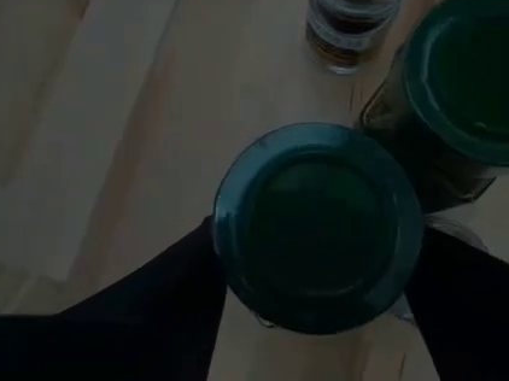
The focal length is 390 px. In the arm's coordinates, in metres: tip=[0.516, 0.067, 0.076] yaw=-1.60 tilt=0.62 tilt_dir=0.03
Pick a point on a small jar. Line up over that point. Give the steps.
Small jar: at (357, 1)
Spot straight below the gripper: (319, 233)
Gap right in the image: about 0.018 m
Gap up in the image: about 0.093 m
Image right, in the arm's axes = (cos(yaw), sin(yaw)) = (cos(-1.60), sin(-1.60)) = (-0.029, -1.000)
Image up, in the arm's axes = (-sin(yaw), cos(yaw)) = (1.000, -0.029)
Move = gap right * image right + gap up * image up = 0.018 * (-0.029, -1.000) + 0.093 * (1.000, -0.029) = (0.092, -0.021) m
Goal = tip + move = (0.516, 0.067) + (0.092, -0.021) = (0.608, 0.046) m
Length of the move = sqrt(0.092^2 + (-0.021)^2) = 0.094 m
Lined up to begin with (within 0.02 m)? 0.094 >= 0.02, so no
